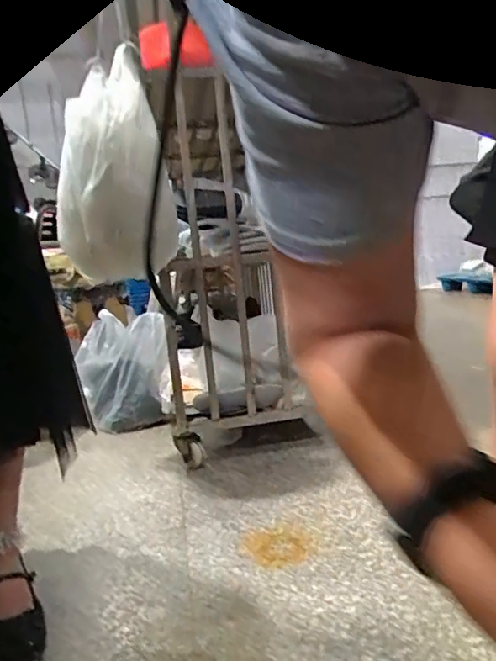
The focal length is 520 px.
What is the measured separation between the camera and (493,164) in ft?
1.398

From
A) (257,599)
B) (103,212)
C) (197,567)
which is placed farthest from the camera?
(103,212)

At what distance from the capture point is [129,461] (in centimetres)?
153.8

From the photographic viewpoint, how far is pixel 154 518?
113.1 cm

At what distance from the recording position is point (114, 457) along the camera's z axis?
60.91 inches

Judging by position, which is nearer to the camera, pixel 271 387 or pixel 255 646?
pixel 255 646

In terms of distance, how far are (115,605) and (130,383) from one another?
3.342 ft

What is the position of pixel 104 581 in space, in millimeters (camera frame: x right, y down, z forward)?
(-255, 447, 919)

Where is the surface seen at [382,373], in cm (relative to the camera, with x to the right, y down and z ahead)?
(7.4, 2.4, 28.4)

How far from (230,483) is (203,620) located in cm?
48.4

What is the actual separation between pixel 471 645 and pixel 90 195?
1.004 meters

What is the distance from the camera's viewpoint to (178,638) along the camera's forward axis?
2.499ft

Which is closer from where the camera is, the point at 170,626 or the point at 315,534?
the point at 170,626

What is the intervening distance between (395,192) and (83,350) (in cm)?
177.9

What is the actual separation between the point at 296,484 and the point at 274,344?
38.8 cm

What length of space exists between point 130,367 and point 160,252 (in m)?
0.775

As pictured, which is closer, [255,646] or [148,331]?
[255,646]

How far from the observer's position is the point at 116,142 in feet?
3.526

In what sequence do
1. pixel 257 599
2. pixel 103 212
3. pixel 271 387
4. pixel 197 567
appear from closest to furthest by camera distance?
pixel 257 599 < pixel 197 567 < pixel 103 212 < pixel 271 387

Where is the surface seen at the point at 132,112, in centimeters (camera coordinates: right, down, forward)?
(-24.7, -46.6, 110.2)

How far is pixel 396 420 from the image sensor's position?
0.874 feet

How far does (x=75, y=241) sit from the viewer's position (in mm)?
1217

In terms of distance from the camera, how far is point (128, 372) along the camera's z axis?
1.844 meters
